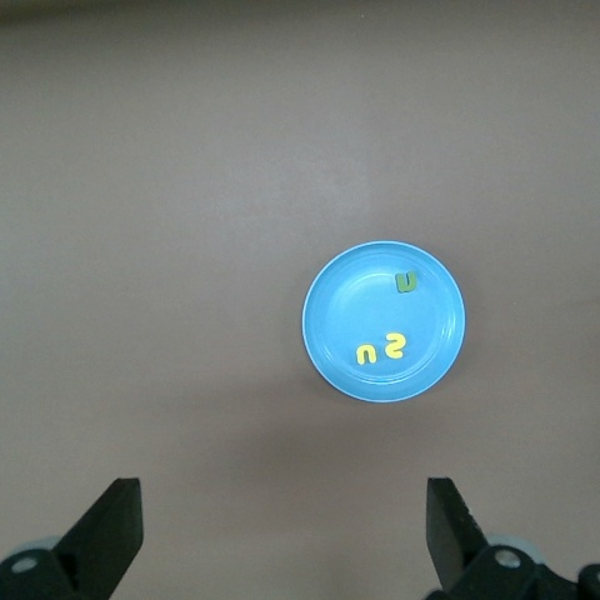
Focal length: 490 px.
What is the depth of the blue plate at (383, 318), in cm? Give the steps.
Real size ≈ 19.6 cm
Edges: (303, 321), (464, 321)
Size in the image = 464 - 303 = 161 px
Depth = focal length * real size / size in the image = 490 * 19.6 / 161 = 59.7 cm
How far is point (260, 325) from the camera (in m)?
0.610
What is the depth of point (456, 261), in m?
0.607
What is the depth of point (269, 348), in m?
0.613
